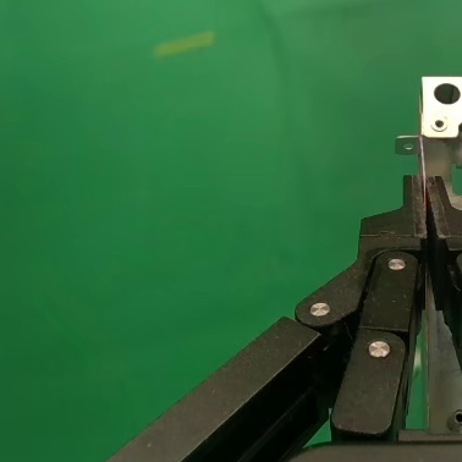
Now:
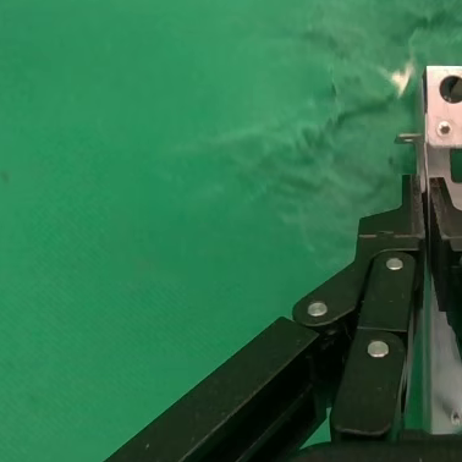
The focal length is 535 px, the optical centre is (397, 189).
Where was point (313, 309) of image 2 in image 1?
on the gripper
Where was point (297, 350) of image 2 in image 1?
on the gripper
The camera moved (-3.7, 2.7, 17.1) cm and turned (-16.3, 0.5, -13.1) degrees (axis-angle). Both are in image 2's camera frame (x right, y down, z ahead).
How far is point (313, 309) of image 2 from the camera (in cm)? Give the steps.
Match in image 1: it moves with the camera, so can't triangulate
Depth by eye ≈ 10.2 cm
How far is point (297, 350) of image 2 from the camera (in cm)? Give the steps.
Match in image 1: it moves with the camera, so can't triangulate
Depth by eye ≈ 9.1 cm
